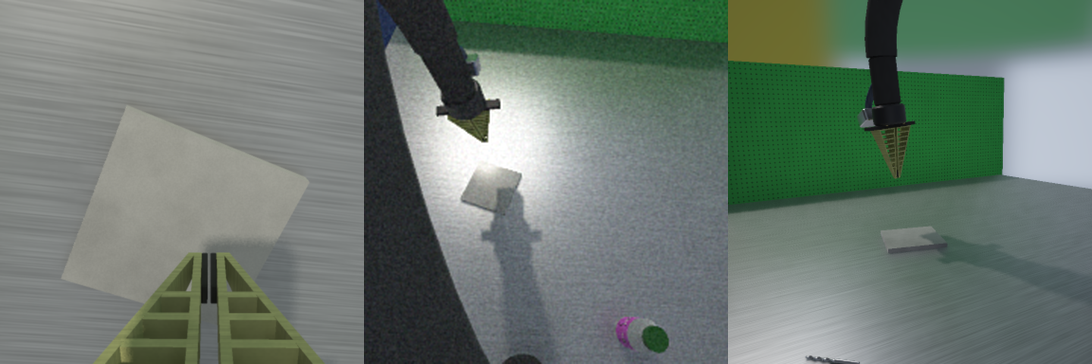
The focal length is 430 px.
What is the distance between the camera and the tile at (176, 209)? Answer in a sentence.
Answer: It's roughly 0.213 metres from the lens.
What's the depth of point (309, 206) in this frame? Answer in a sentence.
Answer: It's 0.224 metres away.
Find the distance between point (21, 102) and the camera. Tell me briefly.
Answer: About 0.197 metres from the camera.
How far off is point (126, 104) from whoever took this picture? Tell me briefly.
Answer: Depth: 0.200 metres.
